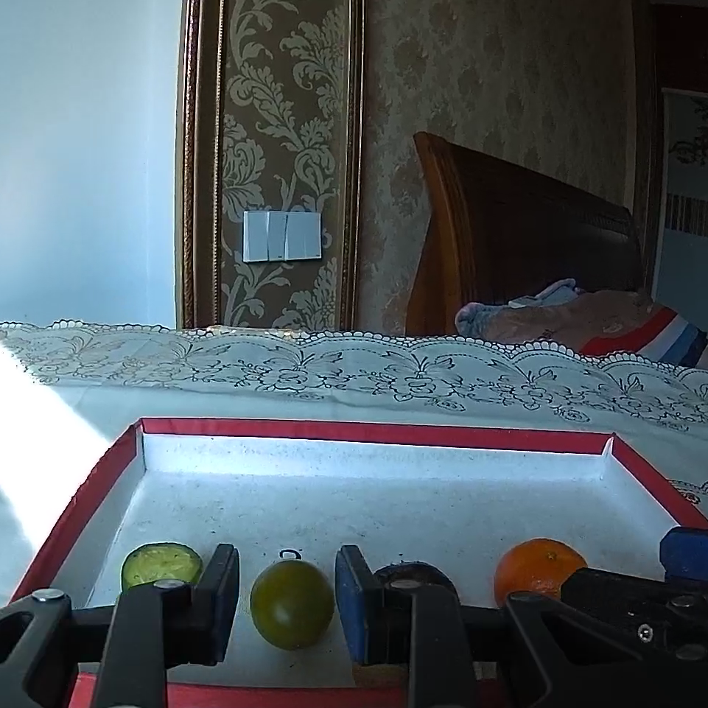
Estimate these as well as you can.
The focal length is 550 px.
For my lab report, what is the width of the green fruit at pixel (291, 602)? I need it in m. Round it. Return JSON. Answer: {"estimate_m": 0.03}
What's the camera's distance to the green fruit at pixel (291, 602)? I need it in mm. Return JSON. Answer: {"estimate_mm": 194}
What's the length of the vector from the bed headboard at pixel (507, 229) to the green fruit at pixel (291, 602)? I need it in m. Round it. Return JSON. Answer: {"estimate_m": 1.40}
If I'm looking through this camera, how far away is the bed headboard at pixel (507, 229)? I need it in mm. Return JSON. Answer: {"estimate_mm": 1323}
